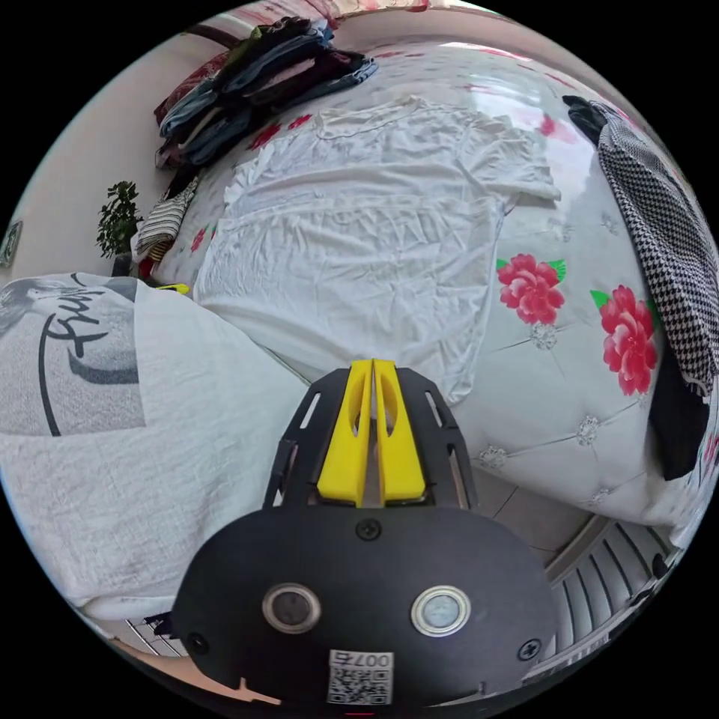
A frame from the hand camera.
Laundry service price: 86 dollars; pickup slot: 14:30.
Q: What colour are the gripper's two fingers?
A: The gripper's fingers are yellow.
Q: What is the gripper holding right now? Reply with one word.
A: Nothing
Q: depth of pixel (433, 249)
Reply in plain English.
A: In camera coordinates, pixel (433, 249) has a depth of 7.1 inches.
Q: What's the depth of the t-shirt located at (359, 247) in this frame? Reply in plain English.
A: The estimated depth of the t-shirt located at (359, 247) from the camera is 8.1 inches.
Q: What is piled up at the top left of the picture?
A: A stack of folded clothes
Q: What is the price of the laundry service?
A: 86 dollars
